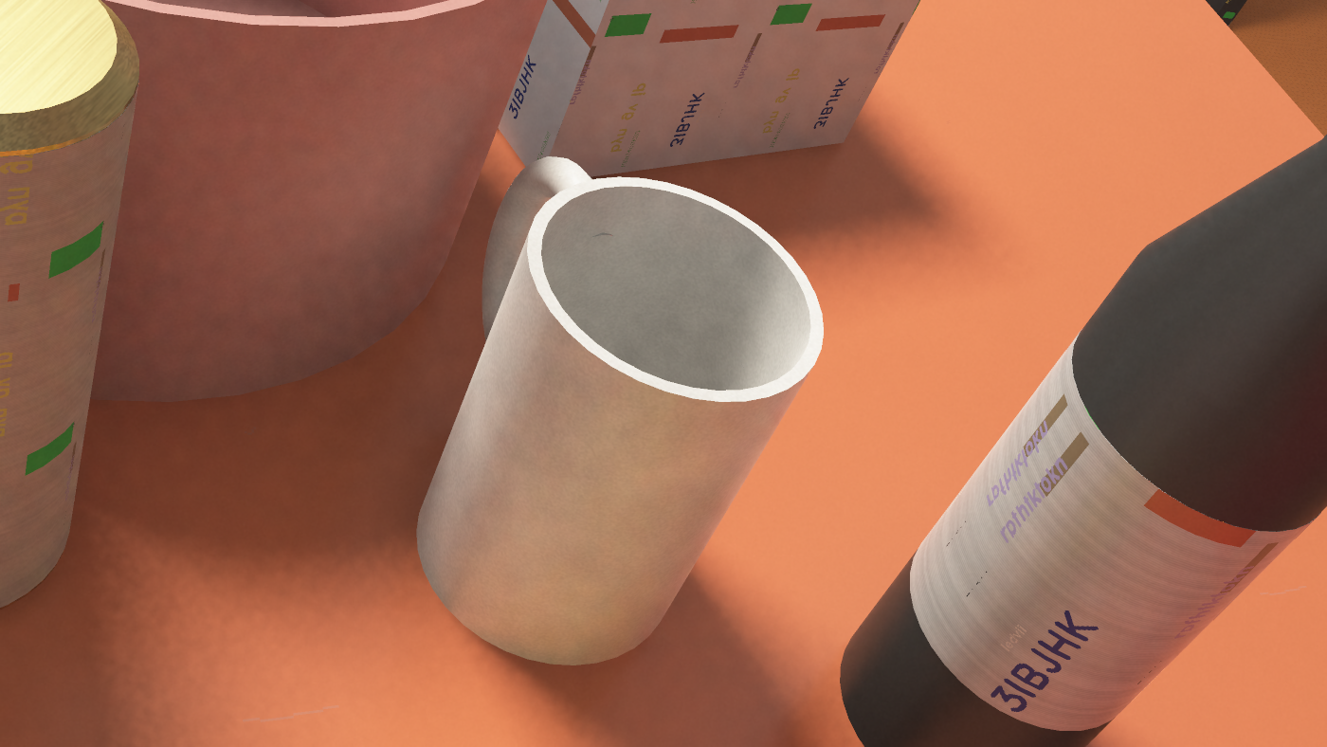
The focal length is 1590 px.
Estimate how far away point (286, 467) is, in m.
0.385
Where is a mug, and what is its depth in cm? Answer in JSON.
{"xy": [593, 439], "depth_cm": 32.1}
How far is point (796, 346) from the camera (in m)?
0.344
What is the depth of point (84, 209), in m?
0.262
